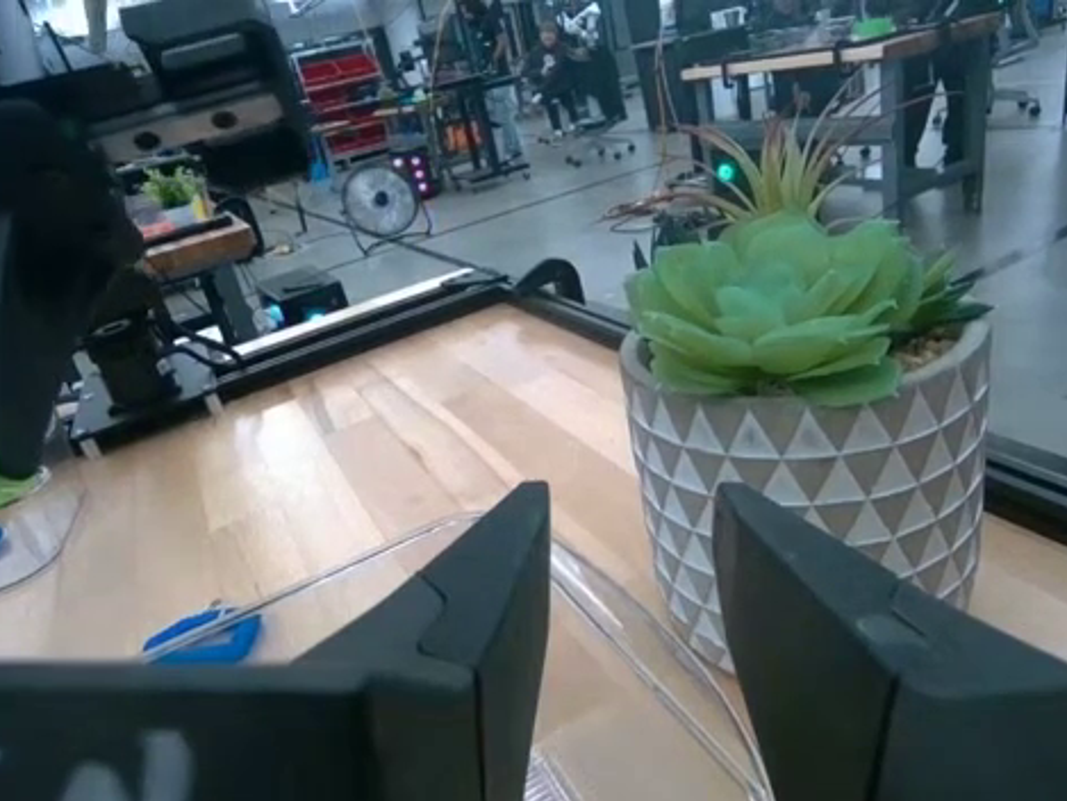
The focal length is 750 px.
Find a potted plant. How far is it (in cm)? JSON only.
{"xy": [806, 344], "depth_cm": 20.8}
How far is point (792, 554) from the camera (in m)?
0.081
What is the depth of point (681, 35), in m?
3.171
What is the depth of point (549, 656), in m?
0.321
